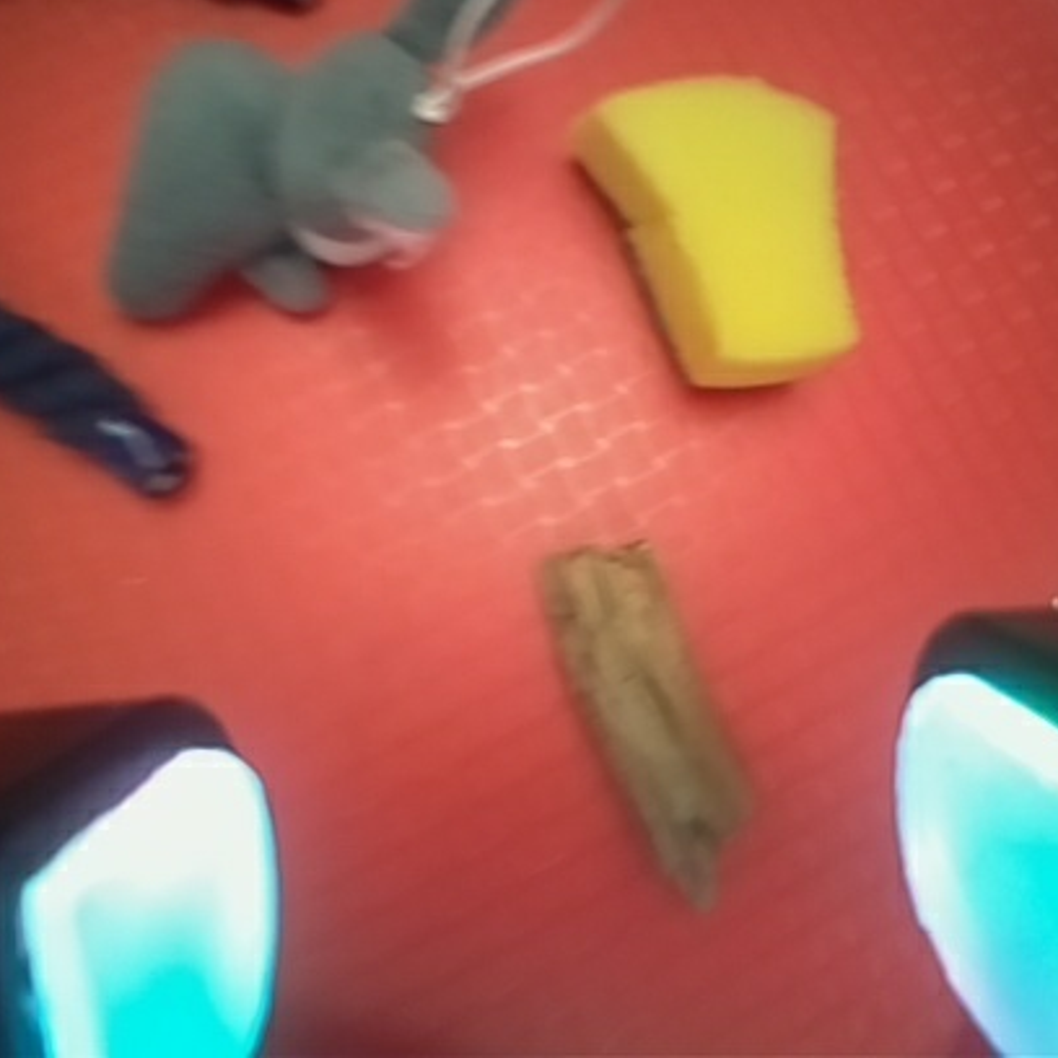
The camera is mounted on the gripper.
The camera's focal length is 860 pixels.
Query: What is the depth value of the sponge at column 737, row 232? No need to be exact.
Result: Roughly 0.15 m
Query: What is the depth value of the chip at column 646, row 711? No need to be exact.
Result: Roughly 0.14 m
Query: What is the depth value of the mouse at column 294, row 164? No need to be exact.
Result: Roughly 0.13 m
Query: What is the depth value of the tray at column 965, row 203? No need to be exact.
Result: Roughly 0.18 m
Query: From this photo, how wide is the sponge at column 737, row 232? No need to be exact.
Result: Roughly 0.04 m
